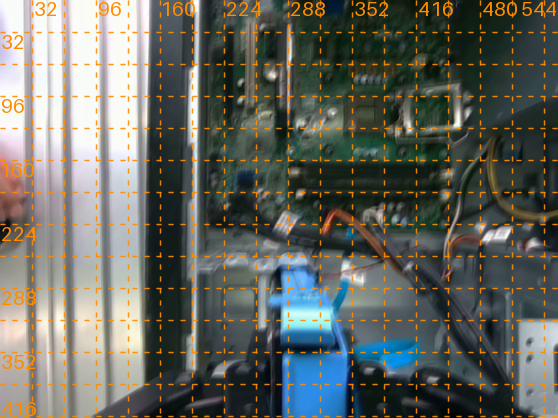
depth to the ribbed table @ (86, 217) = 36.3 cm
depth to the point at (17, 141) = 36.3 cm
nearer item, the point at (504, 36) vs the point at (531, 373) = the point at (531, 373)
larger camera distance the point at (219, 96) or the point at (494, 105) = the point at (219, 96)
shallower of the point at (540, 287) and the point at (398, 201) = the point at (540, 287)
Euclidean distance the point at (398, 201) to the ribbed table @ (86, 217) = 32.2 cm
